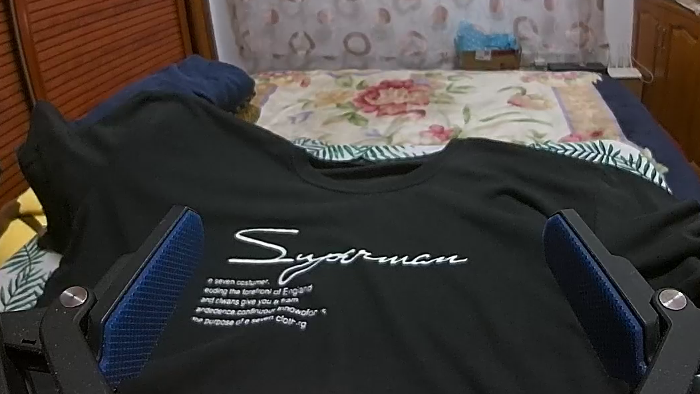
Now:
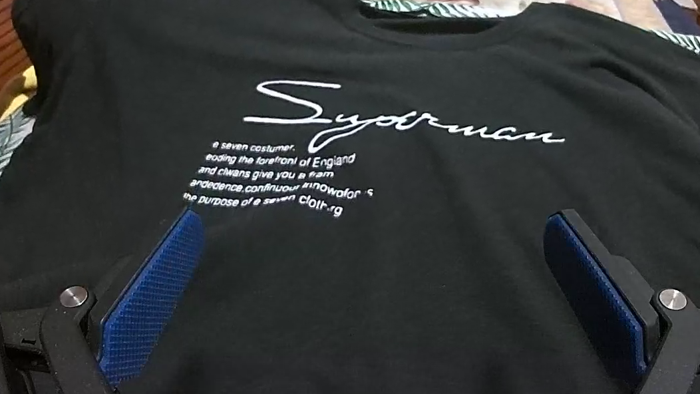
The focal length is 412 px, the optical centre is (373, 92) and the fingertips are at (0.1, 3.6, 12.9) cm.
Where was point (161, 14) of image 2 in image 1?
[154, 177]
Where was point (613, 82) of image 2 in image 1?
[512, 208]
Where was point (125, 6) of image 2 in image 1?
[125, 170]
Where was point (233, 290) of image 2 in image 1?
[238, 379]
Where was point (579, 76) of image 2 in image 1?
[485, 206]
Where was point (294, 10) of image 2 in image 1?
[258, 168]
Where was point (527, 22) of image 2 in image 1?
[448, 159]
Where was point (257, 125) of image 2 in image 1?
[239, 265]
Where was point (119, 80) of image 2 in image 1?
[128, 233]
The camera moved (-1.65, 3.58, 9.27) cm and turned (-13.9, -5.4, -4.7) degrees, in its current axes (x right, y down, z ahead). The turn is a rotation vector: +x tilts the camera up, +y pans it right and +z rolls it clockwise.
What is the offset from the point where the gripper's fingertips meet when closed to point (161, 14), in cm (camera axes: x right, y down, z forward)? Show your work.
Match in image 1: (154, 177)
Lens distortion: too large to triangulate
Depth by eye: about 27.5 cm
Right of the camera: about -15.9 cm
Down from the camera: about -5.8 cm
Offset = (right, down, depth) - fingertips = (-15.9, -5.8, 27.5) - (0.1, 3.6, 12.9) = (-16.0, -9.4, 14.6) cm
Would the fingertips close on that exact spot? no
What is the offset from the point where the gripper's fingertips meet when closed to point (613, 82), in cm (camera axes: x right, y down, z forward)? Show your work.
Match in image 1: (512, 208)
Lens distortion: too large to triangulate
Depth by eye: about 25.3 cm
Right of the camera: about 16.8 cm
Down from the camera: about -0.7 cm
Offset = (right, down, depth) - fingertips = (16.8, -0.7, 25.3) - (0.1, 3.6, 12.9) = (16.7, -4.3, 12.4) cm
Would the fingertips close on that exact spot? no
